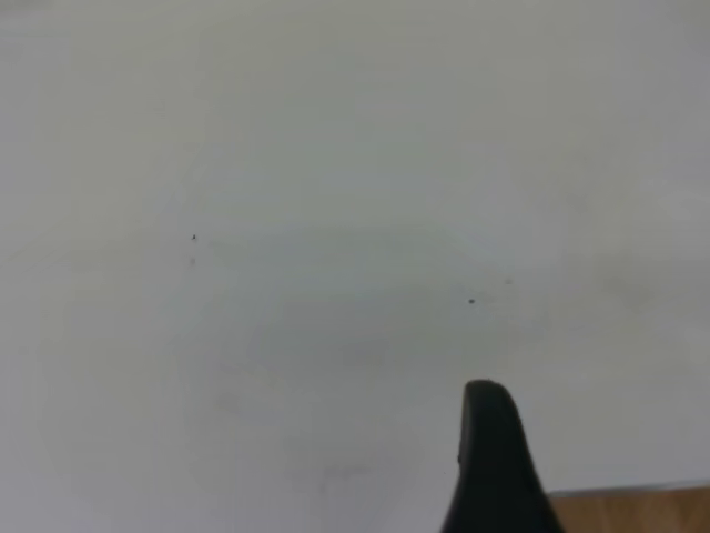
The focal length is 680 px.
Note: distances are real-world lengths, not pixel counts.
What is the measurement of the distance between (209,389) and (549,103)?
0.35 meters

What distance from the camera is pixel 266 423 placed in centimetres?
44.3

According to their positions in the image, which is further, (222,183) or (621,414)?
(222,183)

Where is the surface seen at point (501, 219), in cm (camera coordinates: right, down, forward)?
(10.5, -4.2, 51.3)

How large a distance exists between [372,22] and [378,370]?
328mm

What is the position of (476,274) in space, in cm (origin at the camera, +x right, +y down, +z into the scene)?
(8.2, 0.0, 49.1)

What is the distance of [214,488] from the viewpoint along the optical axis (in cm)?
42.5

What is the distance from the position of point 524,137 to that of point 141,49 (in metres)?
0.34

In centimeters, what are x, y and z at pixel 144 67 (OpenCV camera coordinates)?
(-18.7, -17.9, 59.0)

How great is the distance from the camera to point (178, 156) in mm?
545

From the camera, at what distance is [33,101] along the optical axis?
574mm

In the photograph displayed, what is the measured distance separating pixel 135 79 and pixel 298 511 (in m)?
0.39

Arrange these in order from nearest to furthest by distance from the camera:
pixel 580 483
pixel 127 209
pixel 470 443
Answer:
pixel 470 443, pixel 580 483, pixel 127 209

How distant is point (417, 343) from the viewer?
0.47 metres

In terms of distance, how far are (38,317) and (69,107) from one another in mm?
192

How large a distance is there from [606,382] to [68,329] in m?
0.37

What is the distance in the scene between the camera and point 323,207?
1.709ft

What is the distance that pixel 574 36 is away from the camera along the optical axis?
599mm

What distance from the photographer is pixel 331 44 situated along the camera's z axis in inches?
23.61

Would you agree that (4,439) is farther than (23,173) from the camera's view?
No

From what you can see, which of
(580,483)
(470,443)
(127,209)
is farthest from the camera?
(127,209)

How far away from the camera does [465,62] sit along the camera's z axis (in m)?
0.59
